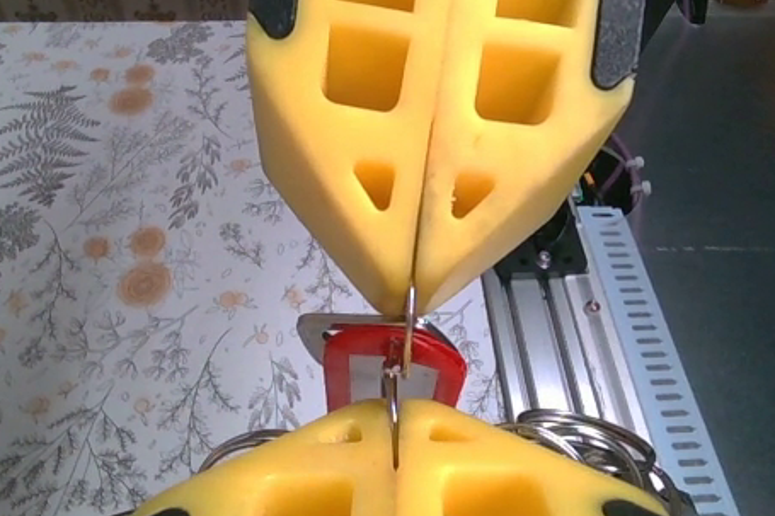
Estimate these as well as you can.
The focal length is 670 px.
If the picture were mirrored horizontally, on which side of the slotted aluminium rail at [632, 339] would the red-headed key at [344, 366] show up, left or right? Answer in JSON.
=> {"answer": "right"}
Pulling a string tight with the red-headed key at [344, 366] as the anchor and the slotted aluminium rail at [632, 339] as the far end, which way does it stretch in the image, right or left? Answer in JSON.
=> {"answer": "right"}
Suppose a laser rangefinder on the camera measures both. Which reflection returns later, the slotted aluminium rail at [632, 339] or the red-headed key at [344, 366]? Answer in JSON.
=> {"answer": "the slotted aluminium rail"}
